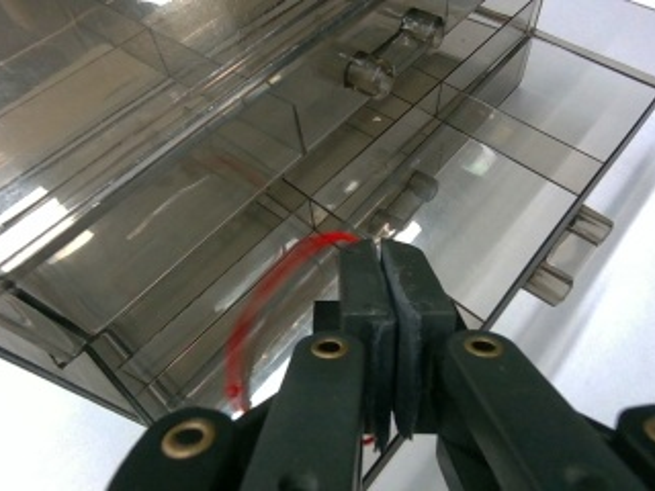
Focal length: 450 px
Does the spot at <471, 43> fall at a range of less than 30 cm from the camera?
Yes.
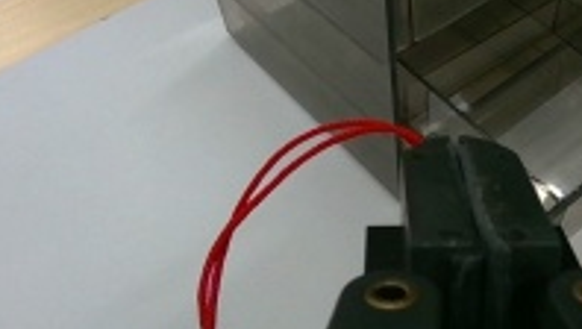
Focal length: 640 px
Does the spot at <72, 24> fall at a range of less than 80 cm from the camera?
Yes.
